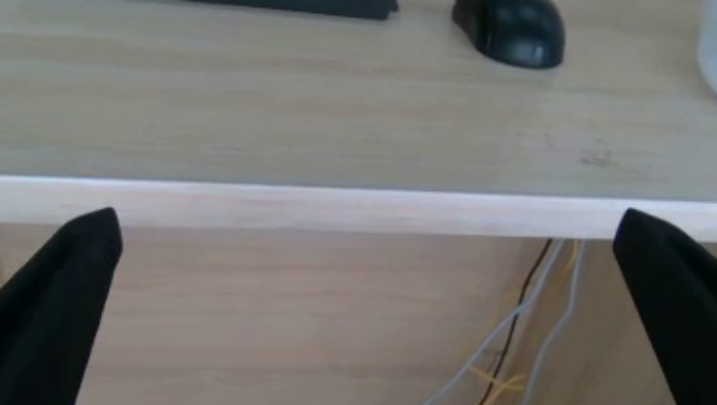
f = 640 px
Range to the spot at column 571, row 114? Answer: 12.3 inches
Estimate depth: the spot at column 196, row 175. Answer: 8.6 inches
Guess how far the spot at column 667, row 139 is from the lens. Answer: 11.8 inches
